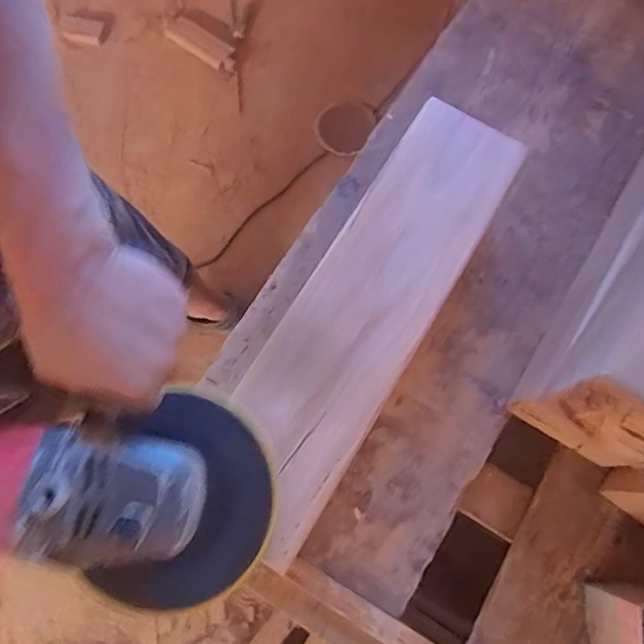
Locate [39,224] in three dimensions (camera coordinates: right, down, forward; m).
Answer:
(-0.162, -0.056, 0.302)

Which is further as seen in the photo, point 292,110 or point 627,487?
point 292,110

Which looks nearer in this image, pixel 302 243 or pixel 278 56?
pixel 302 243

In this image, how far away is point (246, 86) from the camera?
1.511 meters

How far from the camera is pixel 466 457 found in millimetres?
554

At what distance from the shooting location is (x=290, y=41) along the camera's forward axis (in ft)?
5.176

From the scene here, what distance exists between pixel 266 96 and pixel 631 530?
4.509 ft

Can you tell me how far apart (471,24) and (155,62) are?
1.125 m

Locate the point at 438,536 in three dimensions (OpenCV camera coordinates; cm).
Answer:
(11.8, 21.8, 53.5)

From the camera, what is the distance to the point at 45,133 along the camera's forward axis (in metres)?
0.290

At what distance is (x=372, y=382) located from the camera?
1.500 feet

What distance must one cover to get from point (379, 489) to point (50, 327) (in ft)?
1.197

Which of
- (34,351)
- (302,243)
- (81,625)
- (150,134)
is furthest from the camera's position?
(150,134)

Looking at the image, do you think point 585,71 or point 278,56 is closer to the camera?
point 585,71

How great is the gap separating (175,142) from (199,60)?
0.279 m

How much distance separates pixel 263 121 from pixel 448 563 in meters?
1.226

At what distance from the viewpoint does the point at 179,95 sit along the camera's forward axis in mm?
1507

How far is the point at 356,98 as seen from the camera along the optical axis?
148.9 centimetres

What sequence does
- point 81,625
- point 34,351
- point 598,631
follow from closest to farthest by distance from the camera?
point 34,351
point 598,631
point 81,625

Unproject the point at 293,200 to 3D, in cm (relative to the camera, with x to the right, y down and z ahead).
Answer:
(-7.7, -32.5, 140.6)

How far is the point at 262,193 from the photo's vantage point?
1410mm

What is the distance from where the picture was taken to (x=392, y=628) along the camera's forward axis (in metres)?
0.505

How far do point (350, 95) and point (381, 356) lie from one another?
1.238 m
